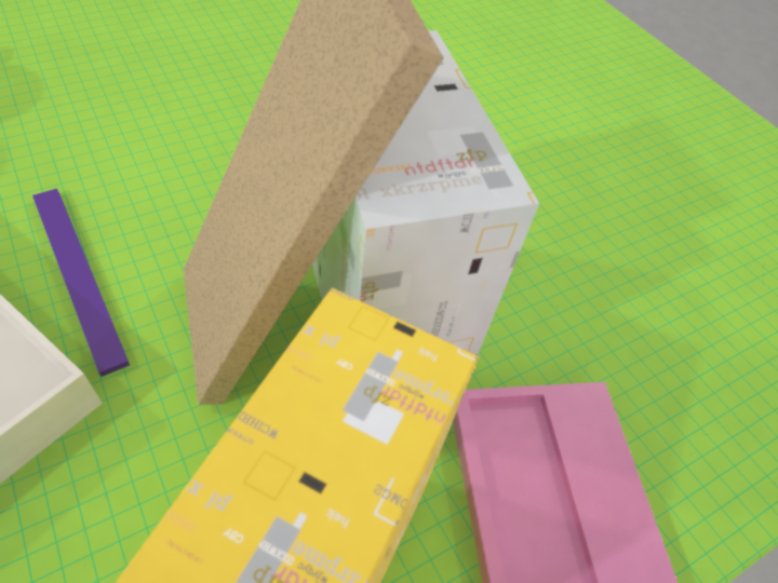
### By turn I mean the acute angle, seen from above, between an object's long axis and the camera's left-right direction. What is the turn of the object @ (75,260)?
~59°

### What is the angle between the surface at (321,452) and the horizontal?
~0°

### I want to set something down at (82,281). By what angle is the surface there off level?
~0°

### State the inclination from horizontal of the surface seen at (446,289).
~90°

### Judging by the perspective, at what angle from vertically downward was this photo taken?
~37°

